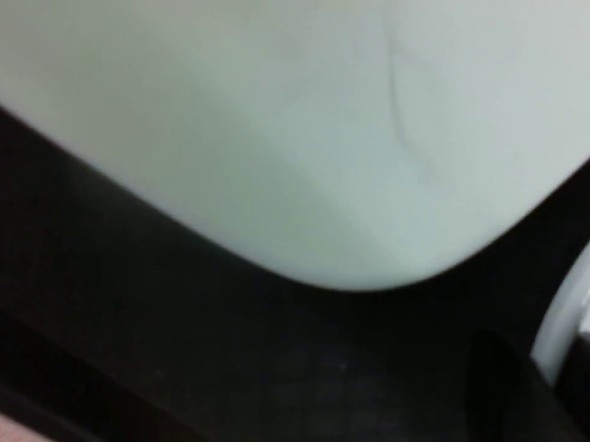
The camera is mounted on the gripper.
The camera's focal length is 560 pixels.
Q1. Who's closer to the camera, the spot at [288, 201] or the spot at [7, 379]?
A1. The spot at [288, 201].

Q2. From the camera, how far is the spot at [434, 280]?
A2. 124 millimeters.

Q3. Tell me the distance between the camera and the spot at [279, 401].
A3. 130 millimeters.

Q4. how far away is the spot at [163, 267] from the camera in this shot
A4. 108 millimeters.

